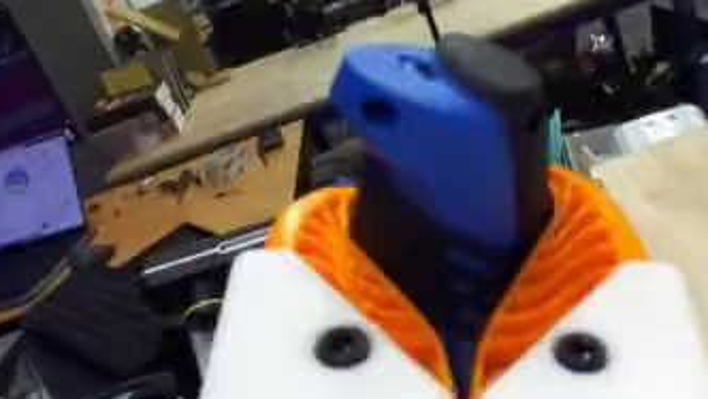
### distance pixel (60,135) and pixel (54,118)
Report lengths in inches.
That's roughly 1.8 inches.

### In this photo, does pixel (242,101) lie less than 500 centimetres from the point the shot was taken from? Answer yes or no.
yes

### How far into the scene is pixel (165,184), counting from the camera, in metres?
2.088 metres.

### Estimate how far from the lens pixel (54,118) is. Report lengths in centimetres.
Roughly 197.0 centimetres from the viewpoint.

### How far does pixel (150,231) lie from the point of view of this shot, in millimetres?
1791 millimetres.

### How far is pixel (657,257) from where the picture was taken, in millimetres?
Approximately 732 millimetres.

